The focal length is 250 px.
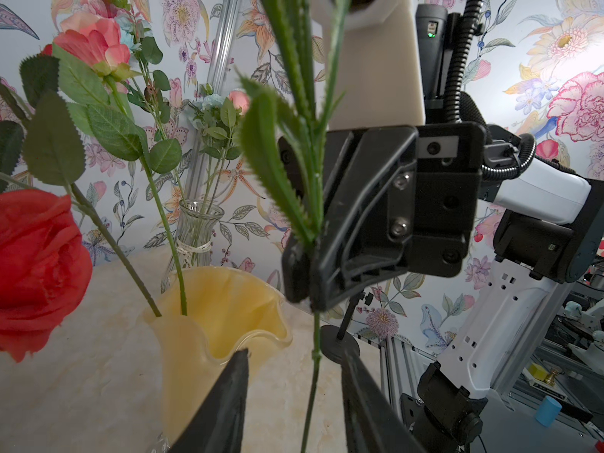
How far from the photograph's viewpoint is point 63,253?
12.6 cm

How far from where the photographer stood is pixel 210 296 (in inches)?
12.13

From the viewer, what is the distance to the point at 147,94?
48.7 cm

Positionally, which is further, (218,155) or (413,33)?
(218,155)

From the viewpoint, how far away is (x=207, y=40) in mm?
702

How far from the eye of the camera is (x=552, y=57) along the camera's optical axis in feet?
1.906

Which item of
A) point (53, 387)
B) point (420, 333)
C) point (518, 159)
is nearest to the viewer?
point (518, 159)

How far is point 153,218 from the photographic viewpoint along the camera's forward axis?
0.735 meters

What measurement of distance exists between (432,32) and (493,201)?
0.519 feet

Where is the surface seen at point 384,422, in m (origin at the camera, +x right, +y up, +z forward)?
(0.020, -0.045, 0.064)

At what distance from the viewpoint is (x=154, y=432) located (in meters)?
0.341

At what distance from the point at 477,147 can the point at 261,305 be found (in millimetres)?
268

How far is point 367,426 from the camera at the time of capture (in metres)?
0.065

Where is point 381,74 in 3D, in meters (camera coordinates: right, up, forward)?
(0.035, 0.063, 0.113)

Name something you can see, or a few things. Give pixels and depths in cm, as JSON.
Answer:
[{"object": "yellow vase", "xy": [188, 361], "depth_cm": 22.1}]

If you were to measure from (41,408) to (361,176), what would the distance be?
0.481 metres

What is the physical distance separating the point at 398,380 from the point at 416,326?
194 mm

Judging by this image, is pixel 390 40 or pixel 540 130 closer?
pixel 390 40
